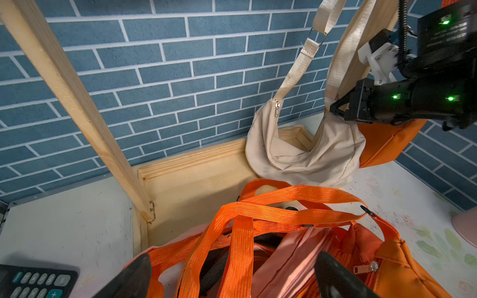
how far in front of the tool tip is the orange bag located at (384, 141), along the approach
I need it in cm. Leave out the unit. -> 25.8
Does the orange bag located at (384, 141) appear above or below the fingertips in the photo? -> above
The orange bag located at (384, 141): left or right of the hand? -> right
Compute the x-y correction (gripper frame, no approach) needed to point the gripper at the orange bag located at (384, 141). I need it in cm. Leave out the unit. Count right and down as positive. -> [30.9, 3.6]
